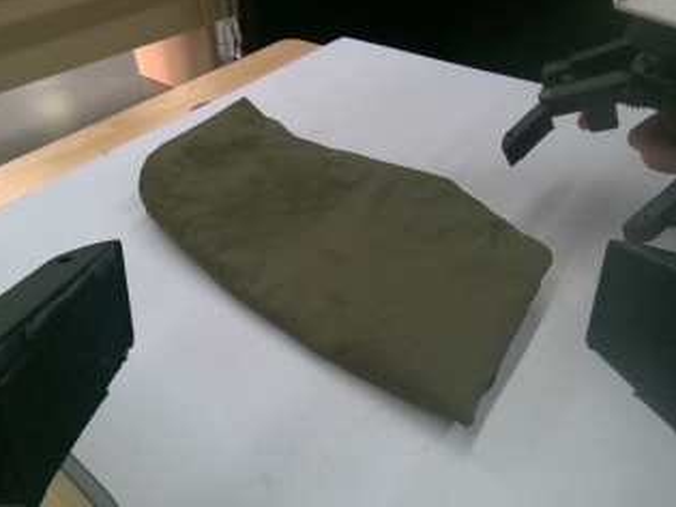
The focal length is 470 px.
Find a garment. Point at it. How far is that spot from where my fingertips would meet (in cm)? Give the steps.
Where the fingertips would meet: at (350, 257), depth ≈ 11.2 cm
Garment: at (348, 243), depth ≈ 30.3 cm
Forward = object depth - fingertip depth = 30.3 - 11.2 = 19.1 cm
Right of the fingertips ≈ 1.6 cm
Down from the fingertips ≈ -0.6 cm
Distance = √(forward² + right² + down²) = √(19.1² + 1.6² + (-0.6)²) = 19.2 cm
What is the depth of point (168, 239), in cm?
35.0
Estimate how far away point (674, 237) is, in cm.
34.1
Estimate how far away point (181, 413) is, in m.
0.247
